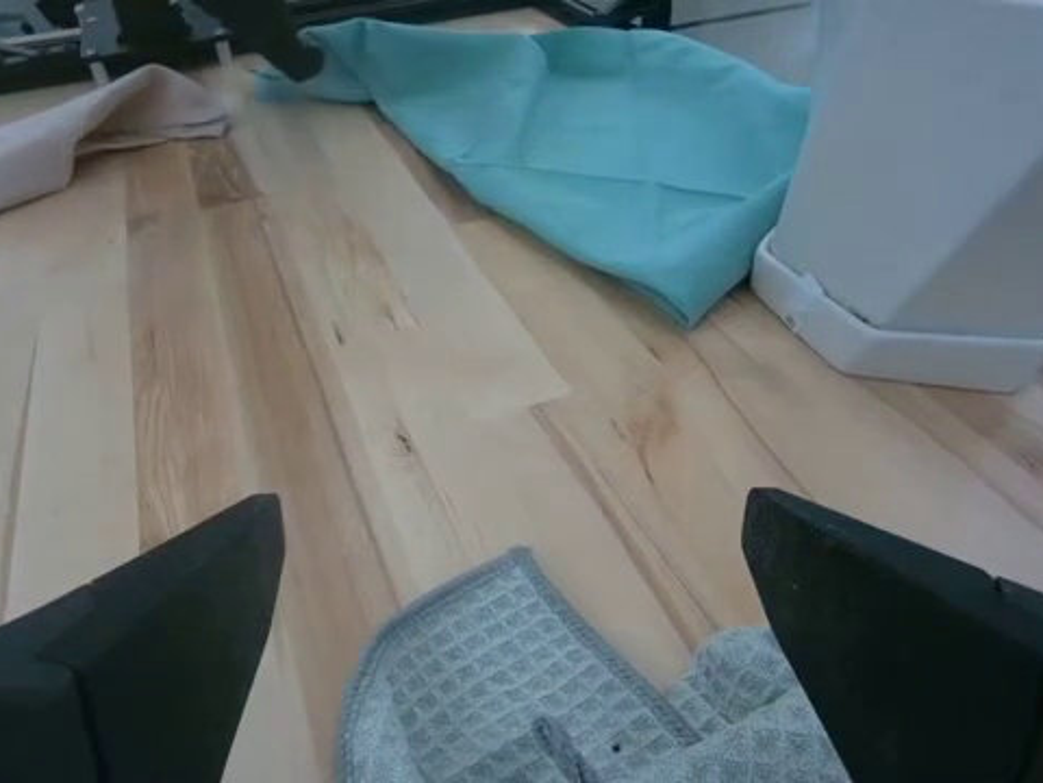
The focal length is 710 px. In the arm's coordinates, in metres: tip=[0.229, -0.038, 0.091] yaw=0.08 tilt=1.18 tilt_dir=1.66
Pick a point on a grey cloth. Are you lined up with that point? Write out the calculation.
Grey cloth: at (496, 694)
Going straight down, the gripper lands at: (496, 750)
Error right in the picture ≈ 0.000 m
Error up in the picture ≈ 0.016 m
Picture right, in the arm's axes = (cos(yaw), sin(yaw)) = (cos(0.08), sin(0.08)) = (0.997, 0.080)
Picture up, in the arm's axes = (-sin(yaw), cos(yaw)) = (-0.080, 0.997)
Move = error right × picture right + error up × picture up = 0.000 × (0.997, 0.080) + 0.016 × (-0.080, 0.997) = (-0.001, 0.016) m
Goal = tip + move = (0.229, -0.038) + (-0.001, 0.016) = (0.228, -0.022) m
Length of the move = √((-0.001)² + 0.016²) = 0.016 m
Lined up (within 0.02 m)? 0.016 < 0.02, so yes
